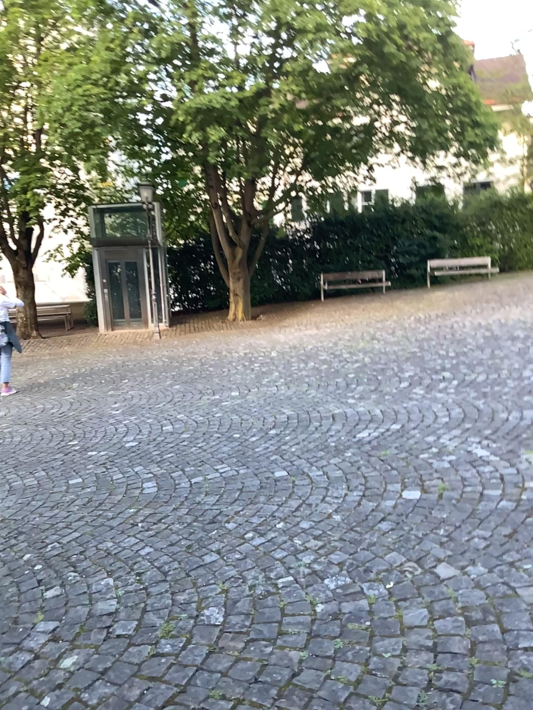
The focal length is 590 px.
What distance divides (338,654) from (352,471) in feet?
5.31

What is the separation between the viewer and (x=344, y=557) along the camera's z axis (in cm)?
260

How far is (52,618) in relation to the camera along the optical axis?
242cm

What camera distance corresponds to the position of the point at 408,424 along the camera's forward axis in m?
4.32

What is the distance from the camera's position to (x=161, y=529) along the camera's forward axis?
3.09 m

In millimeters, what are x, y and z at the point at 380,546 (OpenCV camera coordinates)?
(518, 897, 2654)

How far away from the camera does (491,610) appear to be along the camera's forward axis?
83.8 inches

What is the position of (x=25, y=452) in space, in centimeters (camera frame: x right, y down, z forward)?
(-193, 84, 474)

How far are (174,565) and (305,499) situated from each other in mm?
859

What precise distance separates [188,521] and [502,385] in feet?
10.0

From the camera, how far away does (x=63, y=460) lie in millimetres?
4438

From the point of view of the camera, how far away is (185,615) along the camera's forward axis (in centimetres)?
232

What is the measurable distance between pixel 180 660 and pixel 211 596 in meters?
0.38

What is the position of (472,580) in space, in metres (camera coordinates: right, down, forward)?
(0.81, 0.91, 2.31)

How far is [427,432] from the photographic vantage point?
4.09 metres

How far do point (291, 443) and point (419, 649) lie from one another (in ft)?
7.45

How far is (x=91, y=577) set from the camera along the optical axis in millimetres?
2695
